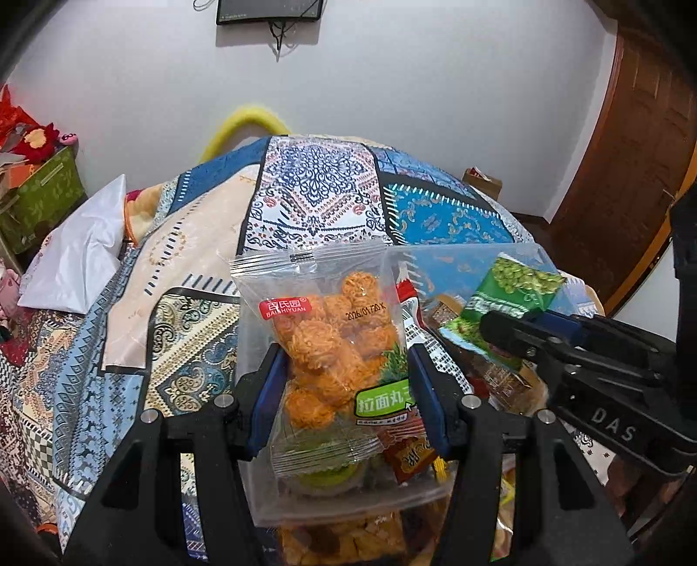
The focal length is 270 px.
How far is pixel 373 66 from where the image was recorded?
862 mm

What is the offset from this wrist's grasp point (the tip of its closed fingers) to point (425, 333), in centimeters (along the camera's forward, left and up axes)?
(3.5, -4.9, 0.1)

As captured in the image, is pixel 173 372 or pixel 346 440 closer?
pixel 346 440

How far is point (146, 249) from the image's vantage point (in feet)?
0.881

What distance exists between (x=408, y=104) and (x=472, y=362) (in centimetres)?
123.0

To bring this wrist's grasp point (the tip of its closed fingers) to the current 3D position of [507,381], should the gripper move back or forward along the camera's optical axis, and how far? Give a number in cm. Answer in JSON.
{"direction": "forward", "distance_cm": 2.3}

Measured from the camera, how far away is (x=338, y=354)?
0.103m

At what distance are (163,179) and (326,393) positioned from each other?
139.4 cm

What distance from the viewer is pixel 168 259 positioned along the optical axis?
0.246 meters

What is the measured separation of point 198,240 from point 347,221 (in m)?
0.172

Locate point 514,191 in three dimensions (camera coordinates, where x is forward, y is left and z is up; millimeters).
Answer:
(1503, -1125, 615)

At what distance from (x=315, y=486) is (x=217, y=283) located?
7.52 inches

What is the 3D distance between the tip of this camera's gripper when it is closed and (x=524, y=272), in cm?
11.9

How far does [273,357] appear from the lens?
3.84 inches

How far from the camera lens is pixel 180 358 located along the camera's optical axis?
0.630 ft

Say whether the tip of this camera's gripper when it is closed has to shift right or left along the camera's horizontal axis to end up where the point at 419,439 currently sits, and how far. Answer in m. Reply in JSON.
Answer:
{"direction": "right", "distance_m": 0.039}

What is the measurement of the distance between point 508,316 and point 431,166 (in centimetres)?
44.3

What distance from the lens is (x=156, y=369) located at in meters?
0.179

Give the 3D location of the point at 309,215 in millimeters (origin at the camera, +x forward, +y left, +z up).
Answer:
(307, 47, 78)

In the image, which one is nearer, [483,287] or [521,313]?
[521,313]

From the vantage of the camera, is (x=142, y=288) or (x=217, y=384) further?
(x=142, y=288)

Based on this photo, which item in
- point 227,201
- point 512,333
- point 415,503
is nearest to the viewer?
point 415,503

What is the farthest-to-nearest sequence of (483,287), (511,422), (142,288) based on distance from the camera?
(142,288), (483,287), (511,422)

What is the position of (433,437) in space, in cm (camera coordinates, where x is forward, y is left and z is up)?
(7.2, -2.7, -5.0)

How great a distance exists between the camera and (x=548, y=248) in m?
1.612

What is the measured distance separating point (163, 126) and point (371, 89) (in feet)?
3.081

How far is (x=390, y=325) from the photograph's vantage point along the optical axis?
11.8 cm
